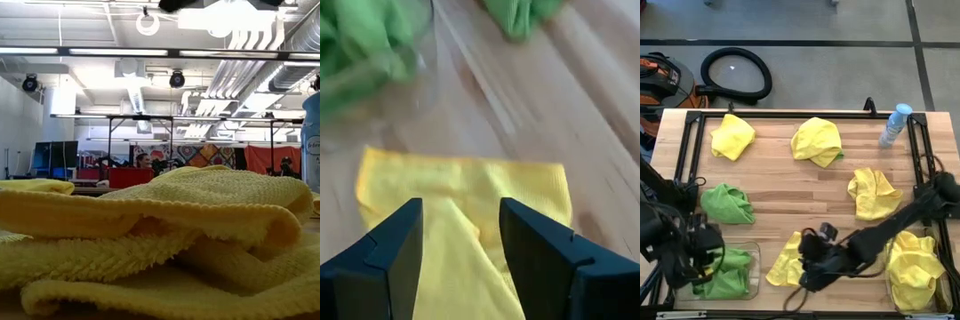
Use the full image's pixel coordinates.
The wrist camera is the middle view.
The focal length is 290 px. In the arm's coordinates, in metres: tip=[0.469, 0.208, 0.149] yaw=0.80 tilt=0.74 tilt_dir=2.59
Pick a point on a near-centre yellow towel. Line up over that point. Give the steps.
Near-centre yellow towel: pixel (459, 200)
Spot straight below the gripper: (484, 241)
Error right in the picture ~ -0.021 m
Error up in the picture ~ 0.037 m
Picture right, in the arm's axes = (cos(yaw), sin(yaw)) = (cos(0.80), sin(0.80)) = (0.697, 0.717)
Picture up, in the arm's axes = (-sin(yaw), cos(yaw)) = (-0.717, 0.697)
Move = error right * picture right + error up * picture up = -0.021 * (0.697, 0.717) + 0.037 * (-0.717, 0.697) = (-0.041, 0.011) m
Goal = tip + move = (0.469, 0.208) + (-0.041, 0.011) = (0.428, 0.219) m
Length of the move = sqrt((-0.041)**2 + 0.011**2) = 0.042 m
Lined up to begin with (within 0.02 m)? 0.042 >= 0.02, so no
